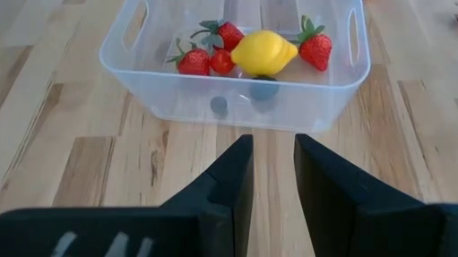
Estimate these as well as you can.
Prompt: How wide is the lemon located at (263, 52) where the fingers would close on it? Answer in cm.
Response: Around 4.5cm across.

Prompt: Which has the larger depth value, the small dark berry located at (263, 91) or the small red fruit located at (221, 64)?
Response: I'd go with the small red fruit.

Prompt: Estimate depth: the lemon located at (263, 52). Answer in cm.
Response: 26.7cm or so.

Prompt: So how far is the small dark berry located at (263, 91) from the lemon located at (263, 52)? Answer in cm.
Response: My estimate is 6.7cm.

